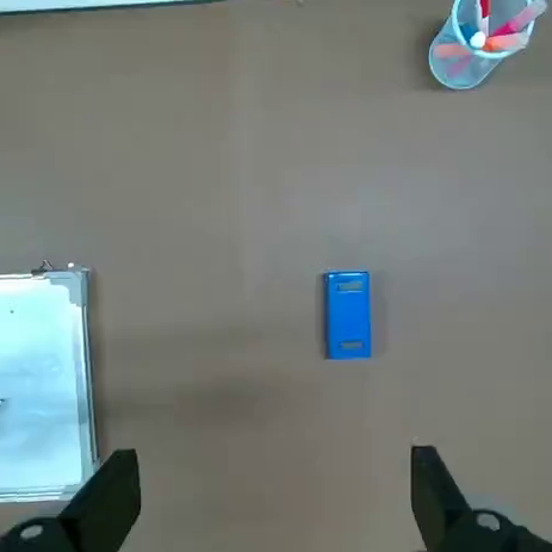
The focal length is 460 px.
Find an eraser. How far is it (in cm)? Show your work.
Position in the image: (347, 314)
Edges: (347, 271), (347, 359)
Size in pixels = 359 - 271 = 88 px
True size ~ 10.9 cm
Distance from the camera = focal length * true size / size in pixels = 460 * 10.9 / 88 = 57.0 cm
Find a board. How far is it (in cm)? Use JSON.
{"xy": [17, 358], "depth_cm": 59.0}
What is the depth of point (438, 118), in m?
0.59
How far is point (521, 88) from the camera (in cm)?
59.1
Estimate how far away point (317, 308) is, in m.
0.60
